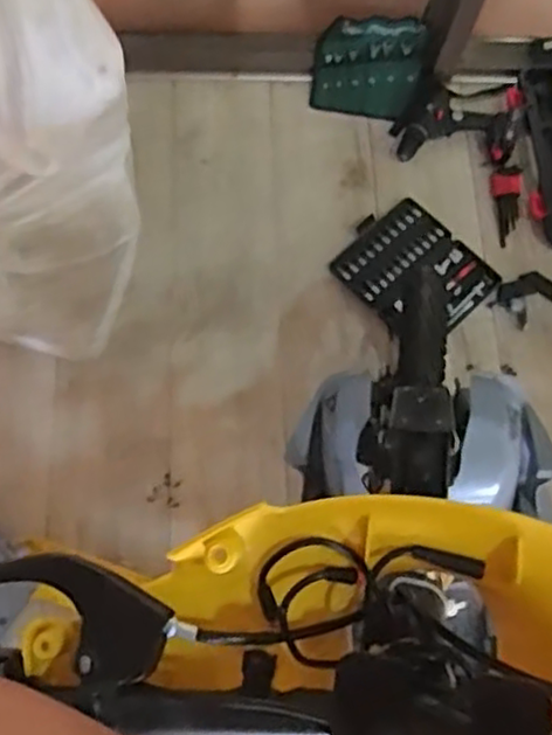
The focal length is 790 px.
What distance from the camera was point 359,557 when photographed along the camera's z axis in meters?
0.399

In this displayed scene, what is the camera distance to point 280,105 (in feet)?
5.049

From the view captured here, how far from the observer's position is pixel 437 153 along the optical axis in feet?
4.992

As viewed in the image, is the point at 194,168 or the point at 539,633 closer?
the point at 539,633

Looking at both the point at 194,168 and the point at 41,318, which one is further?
the point at 194,168

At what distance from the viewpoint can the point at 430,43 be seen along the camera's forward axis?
4.844ft

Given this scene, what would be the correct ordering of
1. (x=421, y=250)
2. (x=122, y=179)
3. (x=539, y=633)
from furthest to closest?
(x=421, y=250) > (x=122, y=179) > (x=539, y=633)

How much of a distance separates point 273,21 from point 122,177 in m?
0.657

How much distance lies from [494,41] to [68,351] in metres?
1.025

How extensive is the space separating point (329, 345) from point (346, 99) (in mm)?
512

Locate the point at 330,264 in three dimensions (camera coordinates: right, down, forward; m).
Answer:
(0.100, -0.191, 1.447)

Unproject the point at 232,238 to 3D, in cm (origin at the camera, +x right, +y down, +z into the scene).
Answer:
(-8.4, -24.7, 149.1)

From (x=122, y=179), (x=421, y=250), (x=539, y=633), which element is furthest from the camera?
(x=421, y=250)

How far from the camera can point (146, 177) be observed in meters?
1.461

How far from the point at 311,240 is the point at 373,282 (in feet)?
0.487

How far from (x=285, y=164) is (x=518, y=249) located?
47.5 cm

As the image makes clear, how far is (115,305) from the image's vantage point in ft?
4.392

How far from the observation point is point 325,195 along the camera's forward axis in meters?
1.521

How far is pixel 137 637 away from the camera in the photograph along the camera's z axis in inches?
14.79

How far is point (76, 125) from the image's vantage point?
98.6 centimetres

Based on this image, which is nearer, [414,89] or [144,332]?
[144,332]

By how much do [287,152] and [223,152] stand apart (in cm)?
12.5

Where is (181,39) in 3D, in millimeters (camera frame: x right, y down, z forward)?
(-185, -646, 1501)
